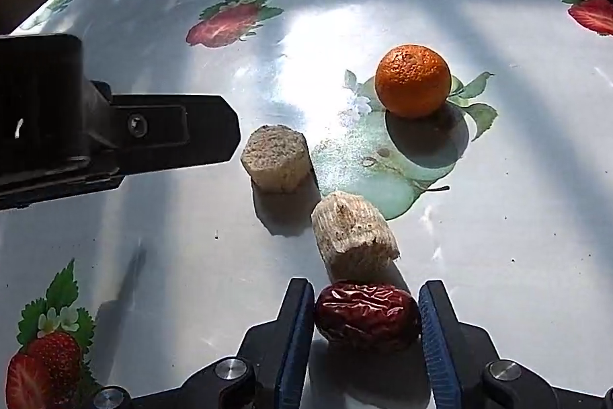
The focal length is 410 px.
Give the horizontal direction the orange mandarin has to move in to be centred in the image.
left
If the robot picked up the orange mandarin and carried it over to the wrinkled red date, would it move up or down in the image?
down
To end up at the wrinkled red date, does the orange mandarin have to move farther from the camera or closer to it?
closer
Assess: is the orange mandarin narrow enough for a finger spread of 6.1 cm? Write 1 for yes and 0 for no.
1
